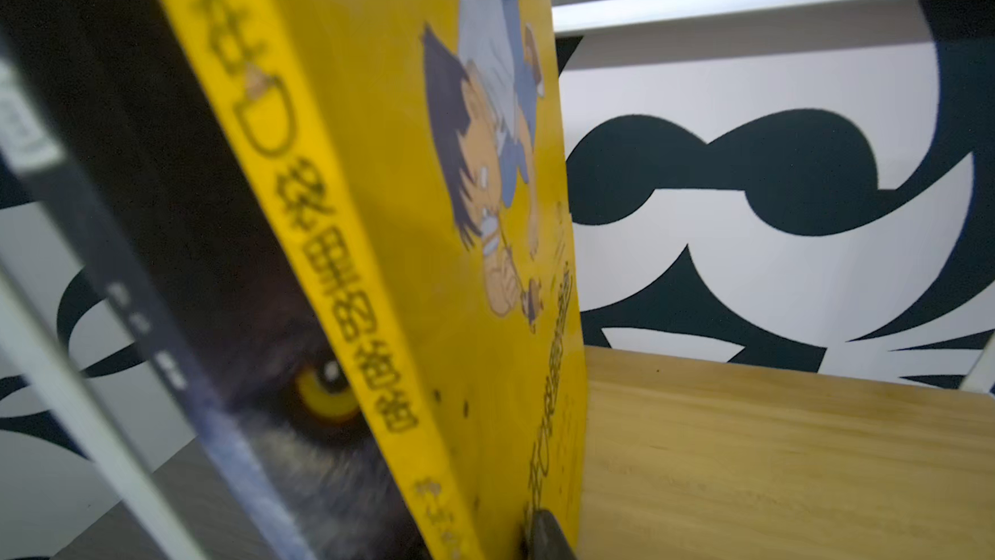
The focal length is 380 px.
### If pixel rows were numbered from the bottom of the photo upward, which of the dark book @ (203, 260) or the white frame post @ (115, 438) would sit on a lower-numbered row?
The white frame post

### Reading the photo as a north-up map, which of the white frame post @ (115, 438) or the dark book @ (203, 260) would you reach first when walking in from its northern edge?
The dark book

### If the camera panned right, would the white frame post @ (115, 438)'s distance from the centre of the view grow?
Yes

